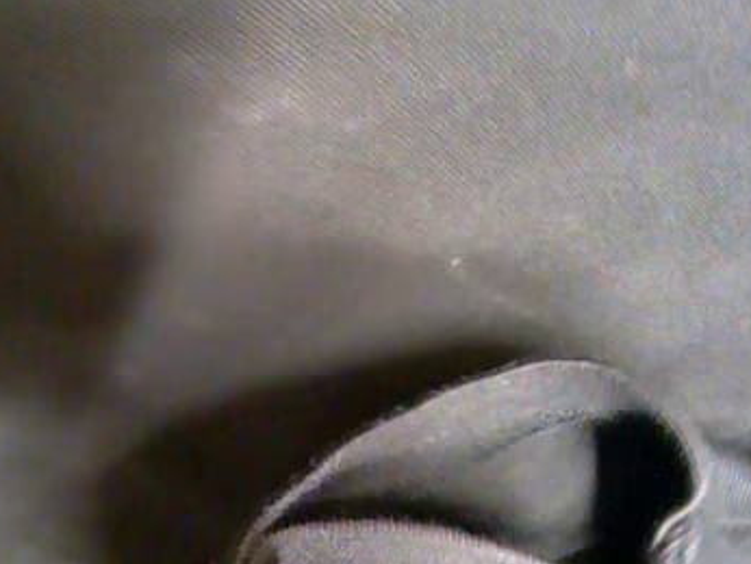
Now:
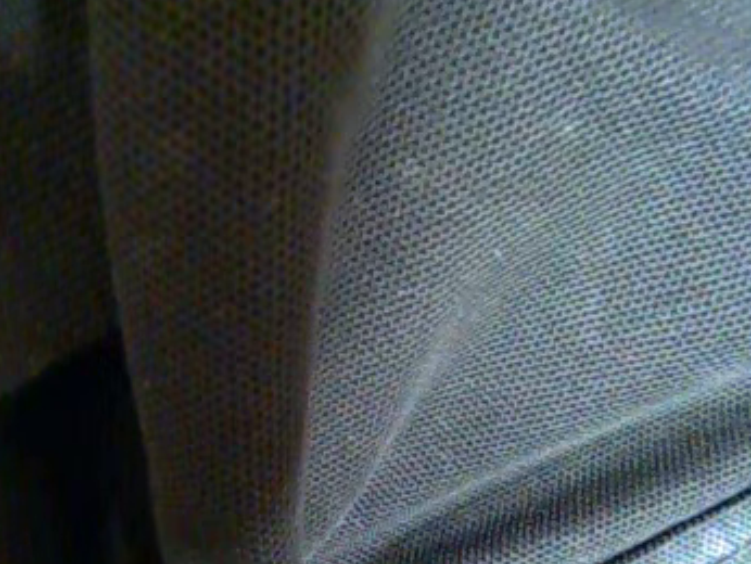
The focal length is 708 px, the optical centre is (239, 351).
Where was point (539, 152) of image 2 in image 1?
out of view
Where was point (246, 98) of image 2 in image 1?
out of view
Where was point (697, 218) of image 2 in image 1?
out of view
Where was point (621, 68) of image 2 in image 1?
out of view
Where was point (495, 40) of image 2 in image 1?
out of view
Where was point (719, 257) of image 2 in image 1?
out of view
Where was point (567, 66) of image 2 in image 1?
out of view
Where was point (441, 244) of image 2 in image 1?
out of view
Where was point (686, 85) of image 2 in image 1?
out of view
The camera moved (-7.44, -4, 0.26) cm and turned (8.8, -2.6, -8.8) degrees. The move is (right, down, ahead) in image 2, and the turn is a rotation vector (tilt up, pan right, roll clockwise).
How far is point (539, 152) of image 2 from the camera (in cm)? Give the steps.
In image 1: out of view, so can't triangulate
Estimated depth ≈ 8.1 cm
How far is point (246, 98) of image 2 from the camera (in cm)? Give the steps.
In image 1: out of view, so can't triangulate
Estimated depth ≈ 6.7 cm
